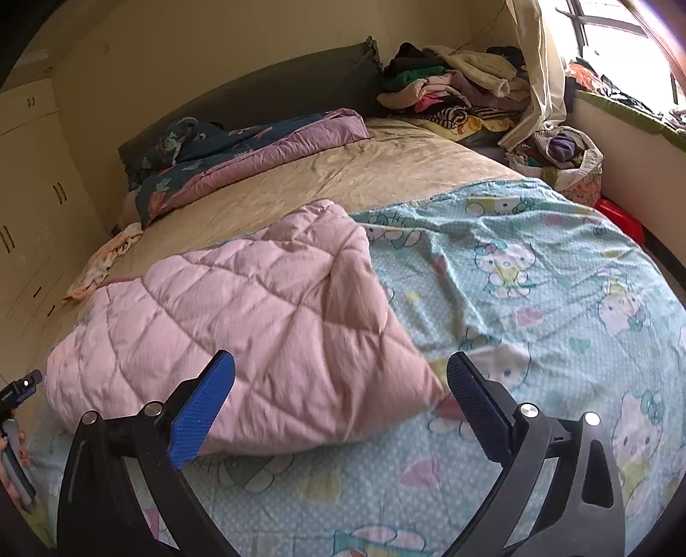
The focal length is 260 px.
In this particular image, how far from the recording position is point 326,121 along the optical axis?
101.5 cm

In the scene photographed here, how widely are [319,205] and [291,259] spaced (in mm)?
110

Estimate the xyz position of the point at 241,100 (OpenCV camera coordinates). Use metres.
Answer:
(-0.691, -1.255, 1.413)

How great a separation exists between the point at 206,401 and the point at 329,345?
0.096 m

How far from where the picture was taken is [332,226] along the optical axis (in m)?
0.276

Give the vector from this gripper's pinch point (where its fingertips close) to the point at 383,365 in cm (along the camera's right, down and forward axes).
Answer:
(2.5, 1.5, 2.4)

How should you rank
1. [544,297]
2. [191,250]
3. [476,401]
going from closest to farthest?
1. [476,401]
2. [544,297]
3. [191,250]

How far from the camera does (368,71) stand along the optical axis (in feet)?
4.542

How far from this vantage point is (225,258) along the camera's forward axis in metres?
0.264

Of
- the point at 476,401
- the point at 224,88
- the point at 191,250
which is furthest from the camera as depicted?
the point at 224,88

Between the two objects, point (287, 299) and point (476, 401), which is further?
point (287, 299)

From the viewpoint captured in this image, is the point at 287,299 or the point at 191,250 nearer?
the point at 287,299

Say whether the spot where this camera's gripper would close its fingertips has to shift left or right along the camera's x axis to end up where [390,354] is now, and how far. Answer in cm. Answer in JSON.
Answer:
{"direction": "right", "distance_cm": 2.9}

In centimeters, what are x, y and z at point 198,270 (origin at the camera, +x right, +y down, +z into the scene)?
(-15.1, -1.1, 24.9)

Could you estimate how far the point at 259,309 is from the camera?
199mm

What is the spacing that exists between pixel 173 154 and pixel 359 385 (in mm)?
1511

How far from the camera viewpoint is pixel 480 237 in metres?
0.322

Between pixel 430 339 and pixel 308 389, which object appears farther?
pixel 430 339

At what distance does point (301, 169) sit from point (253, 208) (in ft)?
0.939

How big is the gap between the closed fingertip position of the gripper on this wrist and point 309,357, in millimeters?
42

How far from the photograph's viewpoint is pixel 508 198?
0.358m

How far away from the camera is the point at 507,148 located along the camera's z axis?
3.595ft

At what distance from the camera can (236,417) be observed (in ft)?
0.460

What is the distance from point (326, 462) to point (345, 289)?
0.140m

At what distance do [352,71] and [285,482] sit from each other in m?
2.015

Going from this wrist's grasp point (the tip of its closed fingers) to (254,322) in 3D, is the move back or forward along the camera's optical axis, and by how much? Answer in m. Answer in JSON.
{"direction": "forward", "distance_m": 0.060}

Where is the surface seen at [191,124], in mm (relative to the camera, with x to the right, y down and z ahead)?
(-808, -844, 1059)
